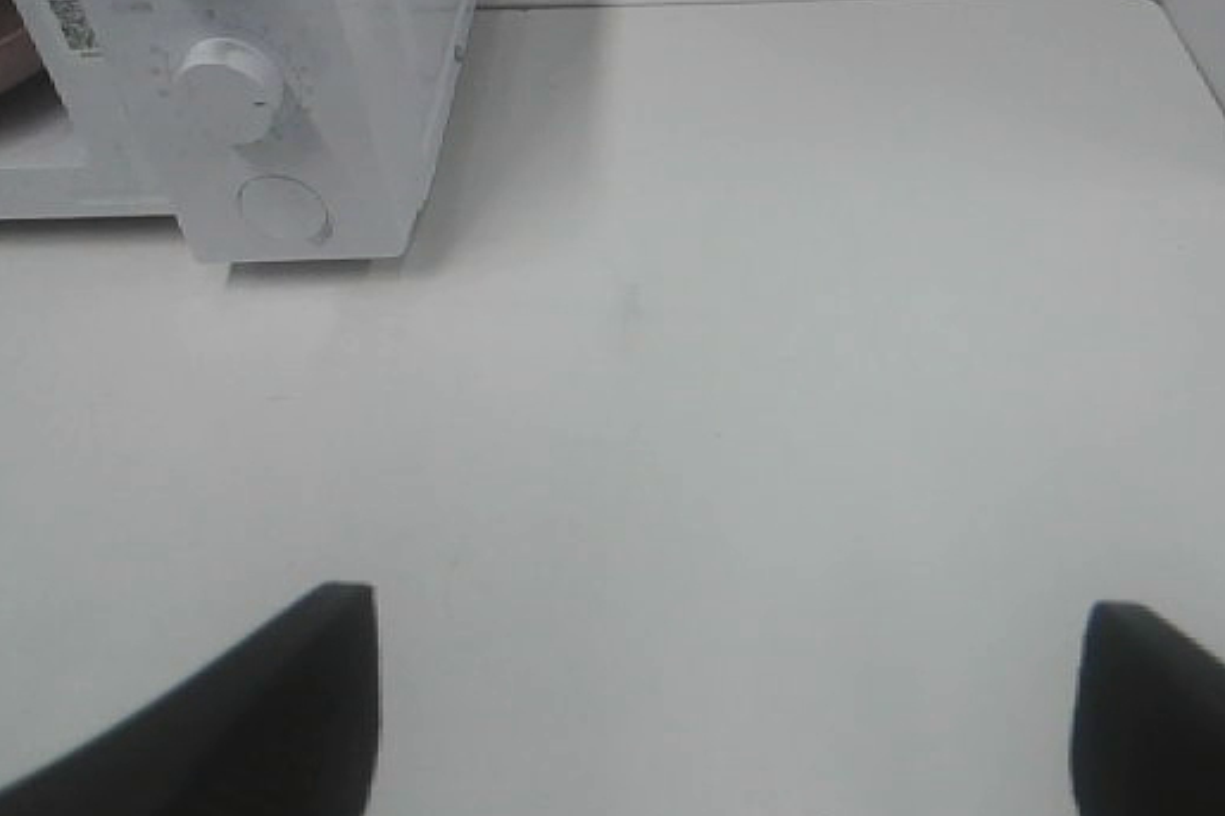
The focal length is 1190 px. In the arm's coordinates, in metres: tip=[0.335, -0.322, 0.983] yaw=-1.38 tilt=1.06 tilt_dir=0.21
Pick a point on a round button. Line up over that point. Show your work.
Round button: pixel (229, 86)
Going straight down, the gripper lands: below the picture
Gap right in the picture ≈ -0.186 m
Gap up in the picture ≈ 0.312 m
Picture right, in the arm's axes = (cos(yaw), sin(yaw)) = (cos(-1.38), sin(-1.38)) = (0.190, -0.982)
Picture up, in the arm's axes = (-sin(yaw), cos(yaw)) = (0.982, 0.190)
Move = gap right * picture right + gap up * picture up = -0.186 * (0.190, -0.982) + 0.312 * (0.982, 0.190) = (0.271, 0.242) m
Target = tip + move = (0.335, -0.322) + (0.271, 0.242) = (0.606, -0.080) m
Distance to move = sqrt(0.271^2 + 0.242^2) = 0.363 m
Lined up before moving (within 0.02 m)? 0.363 >= 0.02, so no
